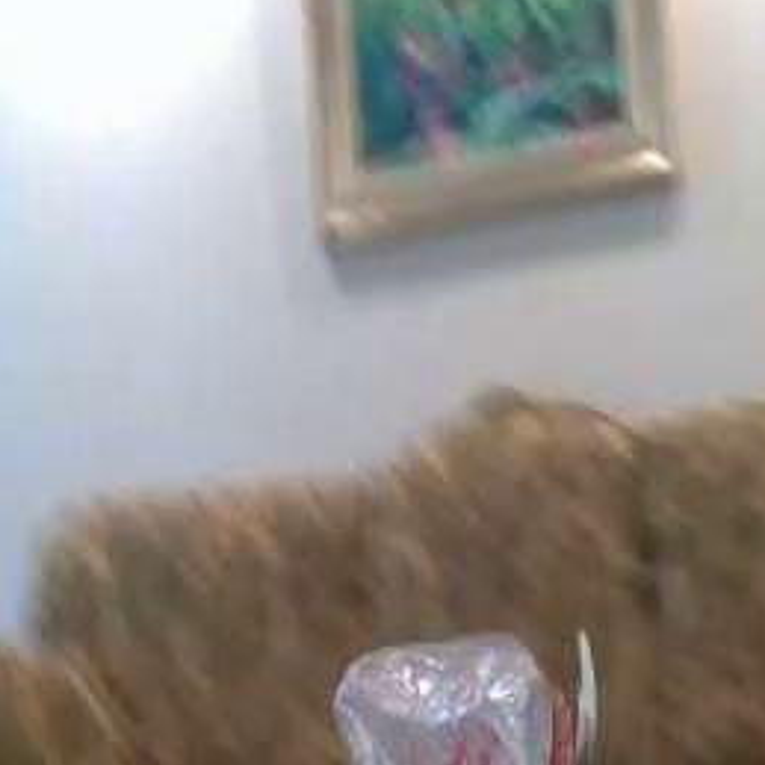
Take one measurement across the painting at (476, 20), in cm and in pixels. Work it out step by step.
Actual span ~ 75.7 cm
Edge pixels: (311, 33), (655, 7)
Span in the image = sqrt((655 - 311)**2 + (33 - 7)**2) = 345 px
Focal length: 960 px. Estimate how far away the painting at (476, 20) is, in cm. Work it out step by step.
Distance = focal length * actual span / span in the image = 960 * 75.7 / 345 = 210.6 cm
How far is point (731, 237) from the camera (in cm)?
200.8
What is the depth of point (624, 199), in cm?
206.3
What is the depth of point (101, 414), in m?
2.294
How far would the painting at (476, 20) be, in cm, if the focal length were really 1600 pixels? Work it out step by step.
Distance = focal length * actual span / span in the image = 1600 * 75.7 / 345 = 351.1 cm
